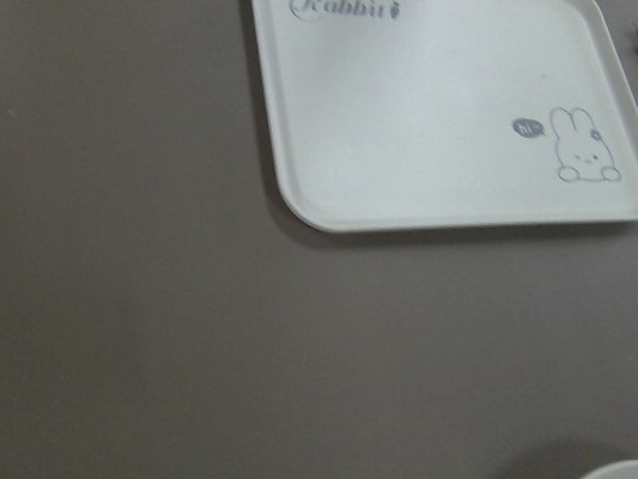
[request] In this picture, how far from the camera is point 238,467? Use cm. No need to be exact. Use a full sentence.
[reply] The camera is separated from point 238,467 by 30 centimeters.
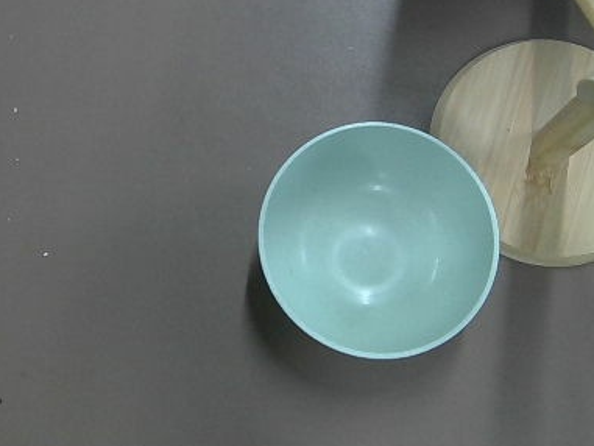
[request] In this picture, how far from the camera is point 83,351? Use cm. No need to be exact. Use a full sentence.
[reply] The camera is separated from point 83,351 by 45 centimeters.
